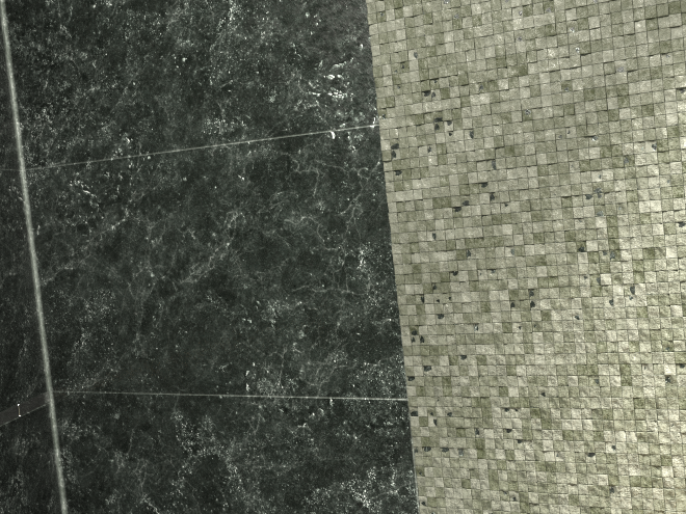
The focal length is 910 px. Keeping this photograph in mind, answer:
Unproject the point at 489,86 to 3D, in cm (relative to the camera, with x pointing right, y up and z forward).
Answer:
(27, 31, 165)

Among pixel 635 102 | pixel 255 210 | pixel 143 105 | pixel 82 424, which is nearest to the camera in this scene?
pixel 635 102

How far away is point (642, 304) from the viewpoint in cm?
152

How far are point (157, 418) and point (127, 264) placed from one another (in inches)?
14.4

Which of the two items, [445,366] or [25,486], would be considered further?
[25,486]

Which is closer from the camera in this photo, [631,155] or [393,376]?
[631,155]

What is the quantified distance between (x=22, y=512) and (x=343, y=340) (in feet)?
2.98

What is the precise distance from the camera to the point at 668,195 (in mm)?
1477

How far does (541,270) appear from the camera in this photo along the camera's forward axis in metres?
1.63

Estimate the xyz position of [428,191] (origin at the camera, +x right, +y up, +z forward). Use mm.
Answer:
(165, 126, 1752)

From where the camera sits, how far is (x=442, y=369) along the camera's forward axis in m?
1.77

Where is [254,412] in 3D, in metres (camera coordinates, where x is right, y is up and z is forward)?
(-0.19, -0.34, 2.06)

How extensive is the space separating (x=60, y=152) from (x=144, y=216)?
300mm

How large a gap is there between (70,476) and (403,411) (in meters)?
1.01

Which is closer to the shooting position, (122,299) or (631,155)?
(631,155)

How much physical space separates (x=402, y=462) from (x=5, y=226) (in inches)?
43.9

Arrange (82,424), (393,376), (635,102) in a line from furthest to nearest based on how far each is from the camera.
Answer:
(82,424) → (393,376) → (635,102)

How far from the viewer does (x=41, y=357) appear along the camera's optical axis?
7.92 ft

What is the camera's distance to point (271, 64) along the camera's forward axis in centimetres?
194

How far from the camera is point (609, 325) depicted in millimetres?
1561

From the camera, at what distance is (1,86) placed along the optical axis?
235 cm

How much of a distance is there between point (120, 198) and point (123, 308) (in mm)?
258

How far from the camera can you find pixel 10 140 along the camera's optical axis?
93.4 inches
